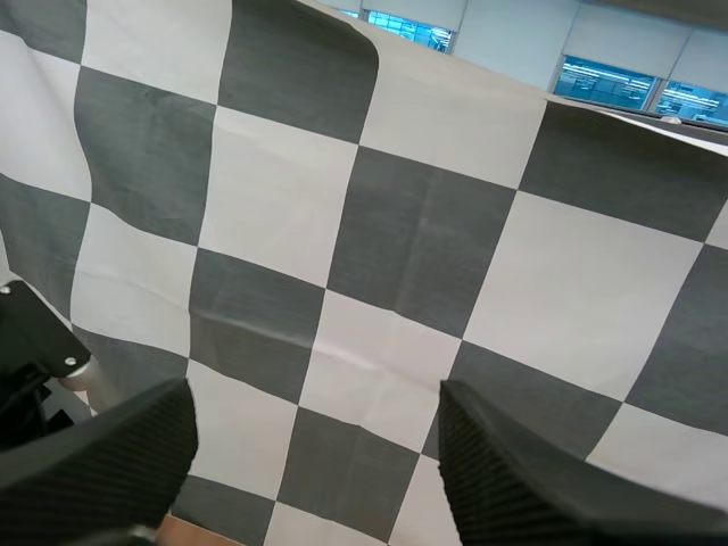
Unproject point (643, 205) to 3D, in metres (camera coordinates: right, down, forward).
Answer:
(0.236, -0.062, 0.372)

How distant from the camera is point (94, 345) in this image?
1.884ft

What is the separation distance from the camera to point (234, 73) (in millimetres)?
443

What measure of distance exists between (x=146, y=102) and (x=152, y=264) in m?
0.183

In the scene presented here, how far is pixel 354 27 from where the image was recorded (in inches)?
15.69

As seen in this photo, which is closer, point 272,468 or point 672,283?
point 672,283

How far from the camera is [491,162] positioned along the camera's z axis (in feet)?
1.318

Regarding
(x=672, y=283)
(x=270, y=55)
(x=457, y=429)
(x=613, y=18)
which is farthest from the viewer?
(x=613, y=18)

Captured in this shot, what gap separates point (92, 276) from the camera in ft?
1.797

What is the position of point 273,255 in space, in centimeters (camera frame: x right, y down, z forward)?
(-10.4, -2.5, 49.2)

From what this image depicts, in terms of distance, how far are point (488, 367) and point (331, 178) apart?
9.91 inches

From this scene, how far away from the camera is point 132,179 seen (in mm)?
499

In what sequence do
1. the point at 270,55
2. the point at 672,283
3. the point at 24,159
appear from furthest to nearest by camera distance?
the point at 24,159 > the point at 270,55 > the point at 672,283

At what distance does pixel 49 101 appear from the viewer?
48.8cm

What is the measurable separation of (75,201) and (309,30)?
0.351 m

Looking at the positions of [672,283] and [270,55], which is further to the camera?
[270,55]

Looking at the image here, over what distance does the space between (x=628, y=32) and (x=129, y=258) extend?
142.03 inches

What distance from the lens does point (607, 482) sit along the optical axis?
65 mm

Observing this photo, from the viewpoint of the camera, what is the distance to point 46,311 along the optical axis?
36.4 cm

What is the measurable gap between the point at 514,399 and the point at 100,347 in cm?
51.8

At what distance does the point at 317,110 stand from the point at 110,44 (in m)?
0.237

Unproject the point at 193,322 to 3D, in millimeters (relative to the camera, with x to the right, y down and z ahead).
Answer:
(-212, 55, 541)

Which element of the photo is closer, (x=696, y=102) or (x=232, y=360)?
(x=232, y=360)
